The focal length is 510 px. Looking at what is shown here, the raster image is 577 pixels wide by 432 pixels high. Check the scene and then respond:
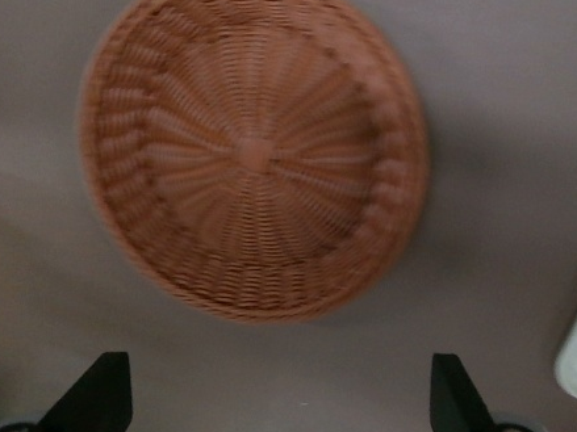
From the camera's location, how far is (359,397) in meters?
0.522

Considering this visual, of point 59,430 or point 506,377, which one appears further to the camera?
point 506,377

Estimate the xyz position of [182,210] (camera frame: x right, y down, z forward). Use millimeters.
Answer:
(-99, -6, 488)

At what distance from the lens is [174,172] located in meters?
0.479

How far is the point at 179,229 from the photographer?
0.493 m

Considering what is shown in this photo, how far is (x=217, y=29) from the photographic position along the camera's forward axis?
42.4cm

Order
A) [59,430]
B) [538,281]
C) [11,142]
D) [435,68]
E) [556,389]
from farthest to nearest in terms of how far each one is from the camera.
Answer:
[11,142]
[556,389]
[538,281]
[435,68]
[59,430]

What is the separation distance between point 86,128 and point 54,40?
0.367ft

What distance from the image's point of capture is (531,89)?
38.2cm

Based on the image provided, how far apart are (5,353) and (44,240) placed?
175 millimetres

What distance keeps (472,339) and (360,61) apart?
27.3cm

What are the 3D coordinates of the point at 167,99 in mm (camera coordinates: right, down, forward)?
(-108, -105, 460)

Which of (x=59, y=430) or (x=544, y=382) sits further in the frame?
(x=544, y=382)

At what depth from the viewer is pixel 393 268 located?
464mm

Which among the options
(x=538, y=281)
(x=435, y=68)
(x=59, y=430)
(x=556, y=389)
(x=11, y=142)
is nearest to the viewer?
(x=59, y=430)

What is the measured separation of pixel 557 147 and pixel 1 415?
0.717 meters

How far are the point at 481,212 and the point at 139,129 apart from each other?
31.3 centimetres

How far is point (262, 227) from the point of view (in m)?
0.469

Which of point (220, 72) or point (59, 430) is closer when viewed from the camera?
point (59, 430)

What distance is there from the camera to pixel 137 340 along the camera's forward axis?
1.903 ft

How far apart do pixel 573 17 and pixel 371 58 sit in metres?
0.155

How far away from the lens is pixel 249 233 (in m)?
0.475

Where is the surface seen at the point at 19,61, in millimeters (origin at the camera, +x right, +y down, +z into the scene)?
(-261, -151, 505)
